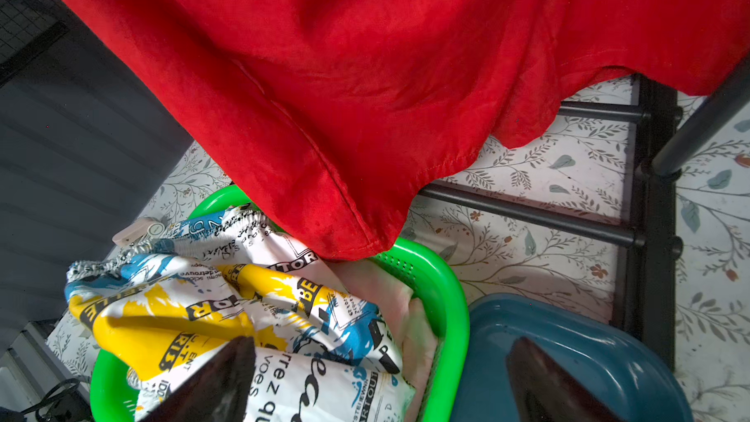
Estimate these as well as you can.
Direction check: does moving the blue tray seen at (609,361) to the green basket seen at (409,260) mean going left or right in the image? left
Which direction in the image, down or up, should the blue tray seen at (609,361) be moved toward the green basket seen at (409,260)? up
